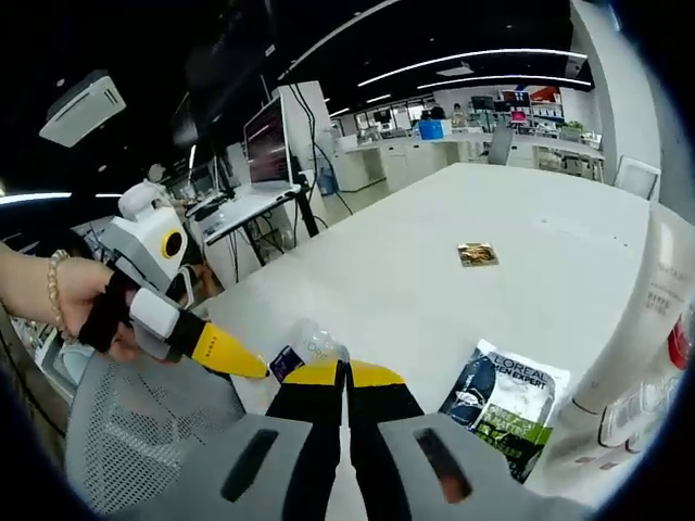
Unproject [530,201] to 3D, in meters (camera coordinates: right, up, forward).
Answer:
(0.483, 0.154, 0.438)

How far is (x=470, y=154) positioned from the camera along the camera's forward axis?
2327mm

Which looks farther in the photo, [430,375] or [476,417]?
[430,375]

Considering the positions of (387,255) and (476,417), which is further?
(387,255)

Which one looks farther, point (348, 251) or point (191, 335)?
point (348, 251)

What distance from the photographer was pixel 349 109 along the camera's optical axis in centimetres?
459.7

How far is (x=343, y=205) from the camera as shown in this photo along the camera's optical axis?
319.8cm

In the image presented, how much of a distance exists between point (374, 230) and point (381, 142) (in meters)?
2.933

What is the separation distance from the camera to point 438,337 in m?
0.232

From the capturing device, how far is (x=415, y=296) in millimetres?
300

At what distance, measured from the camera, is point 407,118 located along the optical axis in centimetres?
447.2

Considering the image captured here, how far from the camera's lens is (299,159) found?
3.759 metres

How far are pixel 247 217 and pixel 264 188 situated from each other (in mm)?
222

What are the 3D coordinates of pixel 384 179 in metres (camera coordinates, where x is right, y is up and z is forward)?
(0.659, 1.345, 3.608)

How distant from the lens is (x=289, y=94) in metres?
3.393

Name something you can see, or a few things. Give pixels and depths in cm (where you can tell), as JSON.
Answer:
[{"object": "clear pump bottle", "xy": [630, 407]}, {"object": "table", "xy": [434, 282], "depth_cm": 31.0}, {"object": "small clear bottle", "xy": [313, 345]}, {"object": "dark sachet", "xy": [505, 402], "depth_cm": 13.4}, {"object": "small gold packet", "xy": [476, 254], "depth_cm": 33.5}, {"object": "red-topped bottle", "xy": [681, 345]}]

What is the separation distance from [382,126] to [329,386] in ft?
18.181

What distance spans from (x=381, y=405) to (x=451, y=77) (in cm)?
603.3
